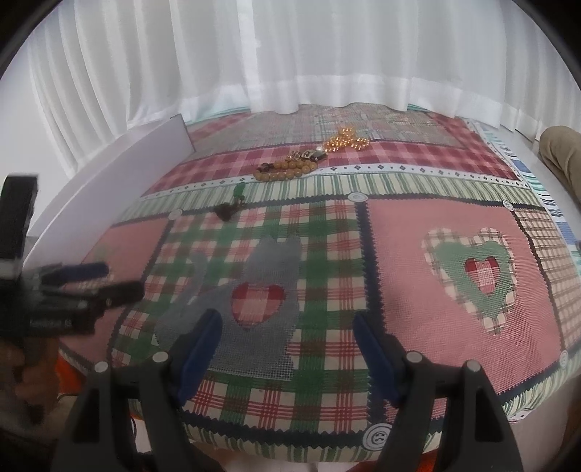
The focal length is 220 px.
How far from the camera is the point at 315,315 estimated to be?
168mm

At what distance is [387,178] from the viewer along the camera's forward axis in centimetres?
26.0

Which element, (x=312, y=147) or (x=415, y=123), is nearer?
(x=312, y=147)

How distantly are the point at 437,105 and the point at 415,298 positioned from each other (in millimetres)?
568

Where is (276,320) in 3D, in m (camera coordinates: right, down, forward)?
(-0.009, 0.055, 0.170)

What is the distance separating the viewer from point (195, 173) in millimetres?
356

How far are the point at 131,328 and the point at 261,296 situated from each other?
0.467ft

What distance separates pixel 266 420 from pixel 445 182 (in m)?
0.34

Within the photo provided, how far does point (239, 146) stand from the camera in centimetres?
39.3

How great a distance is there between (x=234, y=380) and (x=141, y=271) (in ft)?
0.59

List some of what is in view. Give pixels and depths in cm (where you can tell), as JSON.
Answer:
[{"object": "brown bead bracelet", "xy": [285, 170]}, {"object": "gold bead necklace", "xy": [345, 142]}, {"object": "white board", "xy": [120, 171], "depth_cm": 30.0}, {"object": "dark cord", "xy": [232, 203]}]

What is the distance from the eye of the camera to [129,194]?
33.6cm

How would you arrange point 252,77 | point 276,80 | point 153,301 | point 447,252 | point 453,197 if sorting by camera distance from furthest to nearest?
point 252,77 > point 276,80 > point 453,197 > point 153,301 > point 447,252

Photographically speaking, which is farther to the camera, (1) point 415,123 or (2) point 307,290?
(1) point 415,123

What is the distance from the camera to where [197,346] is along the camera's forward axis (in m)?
0.08

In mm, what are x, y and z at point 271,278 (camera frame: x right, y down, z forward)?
(-14, 25, 197)

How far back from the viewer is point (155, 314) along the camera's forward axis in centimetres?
18.8

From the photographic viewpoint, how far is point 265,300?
0.18 m
